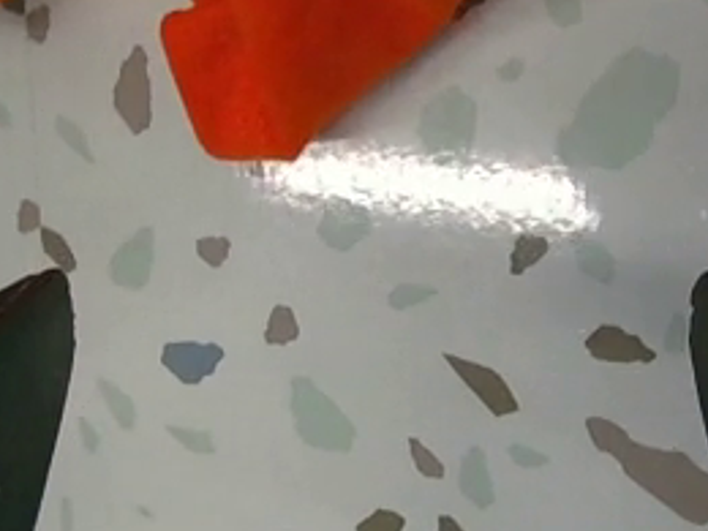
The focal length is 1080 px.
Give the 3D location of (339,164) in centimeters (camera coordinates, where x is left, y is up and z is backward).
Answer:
(0.3, 2.2, -22.9)

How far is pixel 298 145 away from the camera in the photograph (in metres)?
0.215

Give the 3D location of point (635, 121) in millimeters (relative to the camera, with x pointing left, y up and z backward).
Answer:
(-52, 27, -194)

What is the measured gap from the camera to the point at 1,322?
4.94 inches

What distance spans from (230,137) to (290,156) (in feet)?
0.051

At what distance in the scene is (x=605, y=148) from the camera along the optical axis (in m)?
0.198

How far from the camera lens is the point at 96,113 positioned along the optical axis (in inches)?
10.27

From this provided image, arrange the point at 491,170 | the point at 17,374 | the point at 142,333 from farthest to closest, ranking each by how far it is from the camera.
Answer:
the point at 142,333 > the point at 491,170 > the point at 17,374

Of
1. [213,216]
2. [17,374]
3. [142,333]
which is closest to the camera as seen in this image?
[17,374]

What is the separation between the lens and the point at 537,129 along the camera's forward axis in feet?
0.670

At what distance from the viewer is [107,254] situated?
27.2 cm

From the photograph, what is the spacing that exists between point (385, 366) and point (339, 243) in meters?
0.029

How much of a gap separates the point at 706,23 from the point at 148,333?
15.5 centimetres

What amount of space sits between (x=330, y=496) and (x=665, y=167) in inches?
4.45

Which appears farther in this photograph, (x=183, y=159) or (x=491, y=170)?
(x=183, y=159)

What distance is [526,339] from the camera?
0.218 meters

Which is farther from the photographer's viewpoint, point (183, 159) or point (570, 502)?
point (183, 159)

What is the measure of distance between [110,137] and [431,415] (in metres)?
0.102

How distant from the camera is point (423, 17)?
0.629 feet

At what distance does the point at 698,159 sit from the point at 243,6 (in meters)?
0.086

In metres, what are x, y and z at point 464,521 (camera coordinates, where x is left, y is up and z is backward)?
(-0.024, -0.055, -0.237)

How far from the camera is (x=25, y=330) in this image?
0.436 ft

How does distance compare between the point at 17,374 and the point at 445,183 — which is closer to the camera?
the point at 17,374
